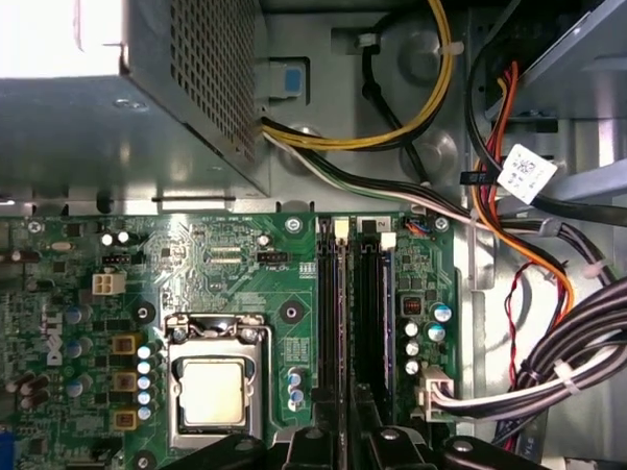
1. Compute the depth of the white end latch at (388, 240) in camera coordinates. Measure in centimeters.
roughly 18.5cm
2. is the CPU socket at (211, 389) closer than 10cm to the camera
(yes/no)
no
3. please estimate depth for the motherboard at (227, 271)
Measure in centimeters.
roughly 20.6cm
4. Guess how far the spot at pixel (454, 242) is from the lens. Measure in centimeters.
roughly 21.0cm
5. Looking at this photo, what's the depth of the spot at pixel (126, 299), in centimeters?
roughly 20.8cm
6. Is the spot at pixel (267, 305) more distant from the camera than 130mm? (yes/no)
yes
